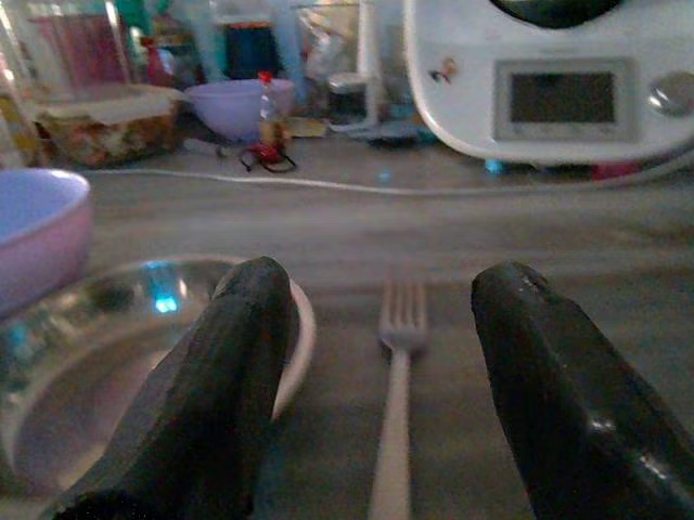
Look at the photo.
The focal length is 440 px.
- How far back from the fork at (397, 368) is pixel (491, 150) along the optical axis in millimetres?
- 210 millimetres
- How distant is pixel (423, 60) from pixel (200, 42) in millimetres?
- 363 millimetres
- distance from camera to pixel (631, 373) in millimetres?
- 61 millimetres
